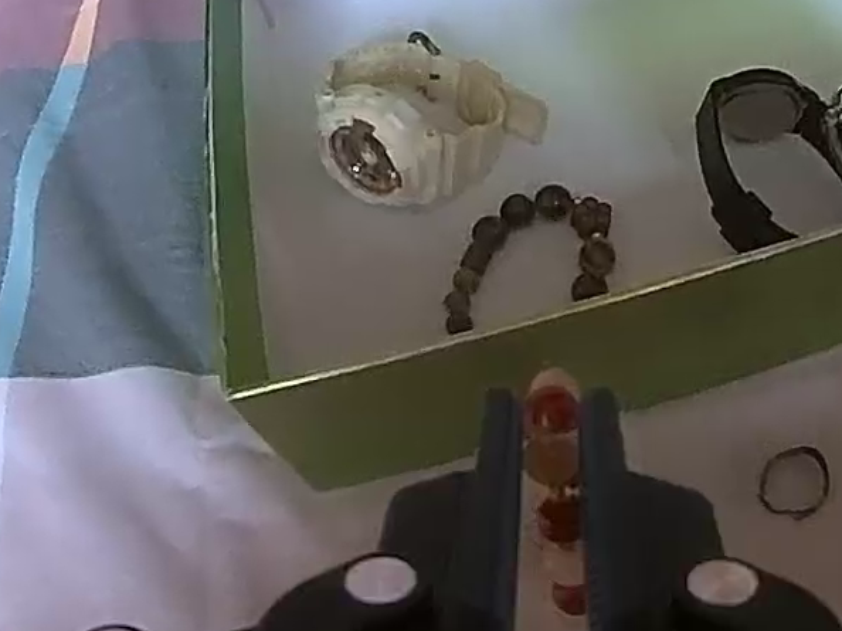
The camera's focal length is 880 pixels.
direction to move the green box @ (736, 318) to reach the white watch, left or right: left
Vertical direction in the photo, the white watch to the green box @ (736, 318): down.
